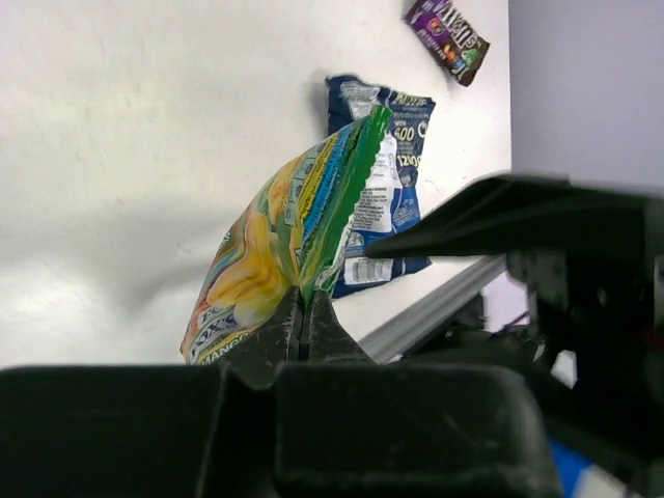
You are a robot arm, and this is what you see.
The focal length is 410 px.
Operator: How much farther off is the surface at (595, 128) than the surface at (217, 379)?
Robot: roughly 557 mm
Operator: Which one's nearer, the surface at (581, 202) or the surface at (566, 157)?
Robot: the surface at (581, 202)
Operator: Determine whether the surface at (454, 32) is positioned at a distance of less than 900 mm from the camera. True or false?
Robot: true
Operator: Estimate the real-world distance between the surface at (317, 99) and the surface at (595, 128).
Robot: roughly 472 mm
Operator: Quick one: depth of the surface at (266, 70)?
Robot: roughly 323 mm
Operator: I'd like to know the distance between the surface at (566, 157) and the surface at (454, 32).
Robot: roughly 316 mm
